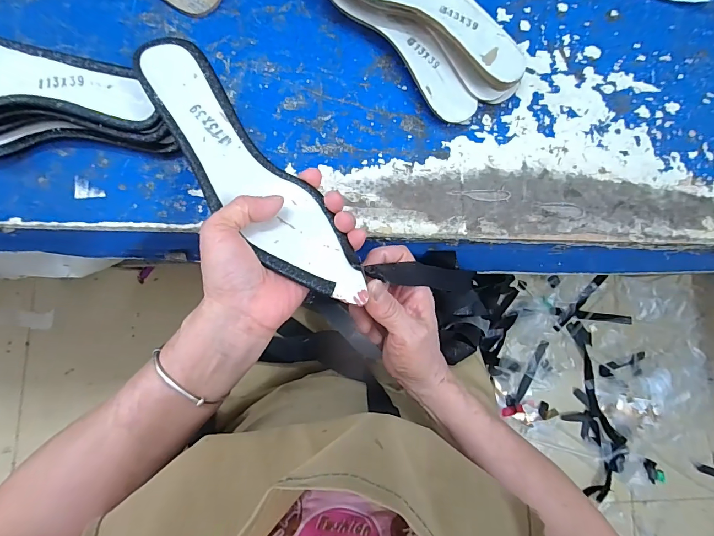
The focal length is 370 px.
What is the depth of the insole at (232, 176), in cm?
28.5
